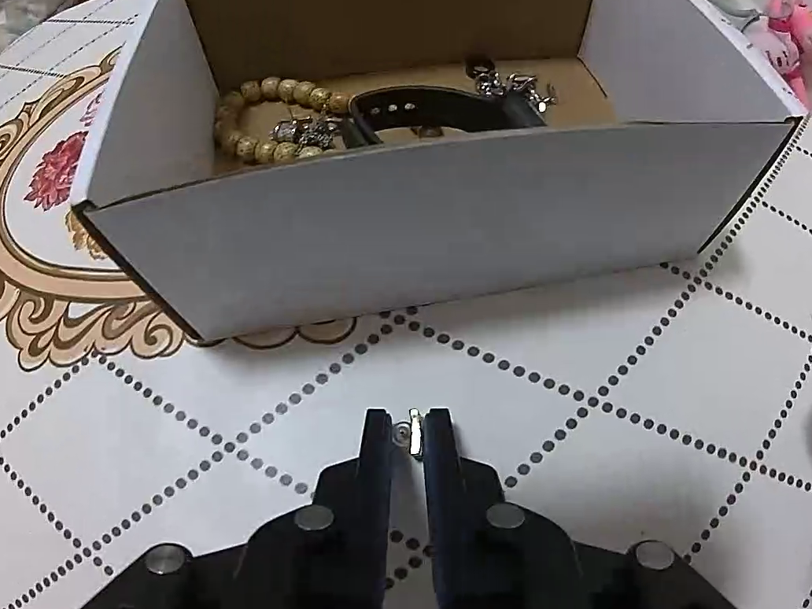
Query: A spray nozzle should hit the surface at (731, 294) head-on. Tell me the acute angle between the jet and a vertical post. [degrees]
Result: 0
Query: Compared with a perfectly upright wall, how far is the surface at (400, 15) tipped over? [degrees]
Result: 5
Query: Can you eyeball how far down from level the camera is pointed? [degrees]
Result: 64
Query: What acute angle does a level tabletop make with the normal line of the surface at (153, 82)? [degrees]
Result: 1
